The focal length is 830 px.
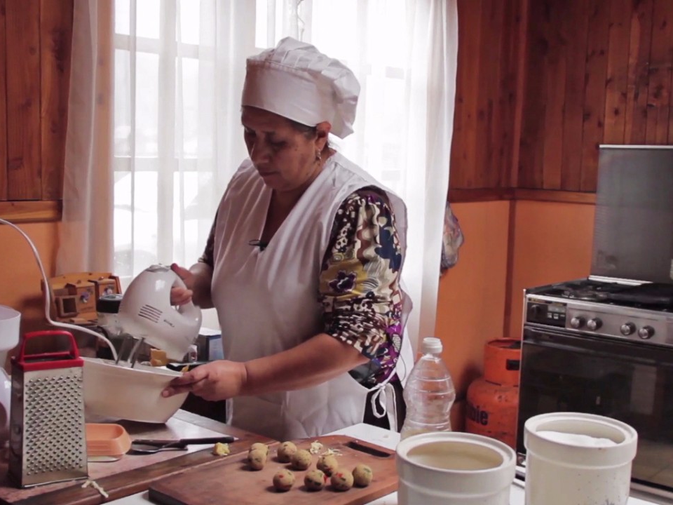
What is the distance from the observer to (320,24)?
9.93ft

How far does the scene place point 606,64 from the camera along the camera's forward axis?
396 centimetres

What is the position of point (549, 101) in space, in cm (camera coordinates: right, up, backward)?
(107, 76, -418)

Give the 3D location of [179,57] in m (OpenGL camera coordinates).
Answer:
(-0.48, 0.60, -2.54)

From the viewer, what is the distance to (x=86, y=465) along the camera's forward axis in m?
1.37

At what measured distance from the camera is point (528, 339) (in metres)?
3.33

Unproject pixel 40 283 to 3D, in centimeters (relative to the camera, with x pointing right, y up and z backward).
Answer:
(-84, -9, -236)

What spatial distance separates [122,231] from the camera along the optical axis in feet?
8.15

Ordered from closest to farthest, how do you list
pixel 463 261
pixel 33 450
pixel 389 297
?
pixel 33 450, pixel 389 297, pixel 463 261

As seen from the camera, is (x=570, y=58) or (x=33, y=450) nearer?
(x=33, y=450)

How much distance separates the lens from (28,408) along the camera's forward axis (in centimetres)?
132

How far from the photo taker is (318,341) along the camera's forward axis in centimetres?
157

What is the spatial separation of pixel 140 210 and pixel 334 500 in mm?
1501

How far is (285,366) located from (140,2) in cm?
139

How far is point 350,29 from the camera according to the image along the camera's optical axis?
314 cm

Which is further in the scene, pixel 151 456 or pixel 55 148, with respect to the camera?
pixel 55 148

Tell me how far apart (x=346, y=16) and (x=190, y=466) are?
7.03 ft

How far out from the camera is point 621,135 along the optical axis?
390cm

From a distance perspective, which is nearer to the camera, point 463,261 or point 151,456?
point 151,456

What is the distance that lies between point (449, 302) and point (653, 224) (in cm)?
99

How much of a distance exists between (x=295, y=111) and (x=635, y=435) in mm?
919

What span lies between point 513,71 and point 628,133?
0.69 meters

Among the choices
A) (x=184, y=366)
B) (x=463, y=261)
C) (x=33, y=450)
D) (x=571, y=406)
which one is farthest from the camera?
(x=463, y=261)
